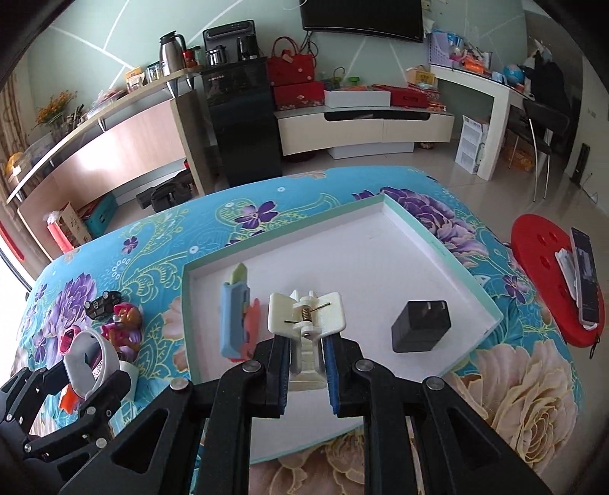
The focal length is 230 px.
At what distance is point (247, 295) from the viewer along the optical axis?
21.6 cm

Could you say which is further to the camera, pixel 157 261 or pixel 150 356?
pixel 157 261

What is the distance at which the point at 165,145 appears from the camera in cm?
109.3

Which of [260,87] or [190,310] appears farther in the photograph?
[260,87]

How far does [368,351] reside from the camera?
0.201m

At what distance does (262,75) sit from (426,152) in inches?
51.96

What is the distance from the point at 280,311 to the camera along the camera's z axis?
0.105 meters

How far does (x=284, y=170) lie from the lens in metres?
1.350

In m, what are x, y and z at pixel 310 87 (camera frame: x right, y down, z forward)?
(0.039, -1.036, 1.108)

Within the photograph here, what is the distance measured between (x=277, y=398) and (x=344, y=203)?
321 mm

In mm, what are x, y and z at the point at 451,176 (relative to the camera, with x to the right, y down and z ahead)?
(983, -563, 1245)

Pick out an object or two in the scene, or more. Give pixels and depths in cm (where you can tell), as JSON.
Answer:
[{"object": "red stool", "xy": [556, 282]}, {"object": "cream plastic clip", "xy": [306, 314], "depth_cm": 10.4}, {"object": "band", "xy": [90, 362]}, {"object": "tray", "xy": [381, 244], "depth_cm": 28.8}, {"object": "black charger plug", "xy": [421, 326], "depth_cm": 16.0}]

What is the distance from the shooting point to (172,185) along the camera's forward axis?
939 millimetres

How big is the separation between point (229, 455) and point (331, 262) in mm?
247

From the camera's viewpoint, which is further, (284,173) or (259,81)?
(284,173)

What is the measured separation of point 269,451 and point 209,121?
159.0cm

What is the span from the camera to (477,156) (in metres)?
1.151

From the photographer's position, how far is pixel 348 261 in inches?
10.83
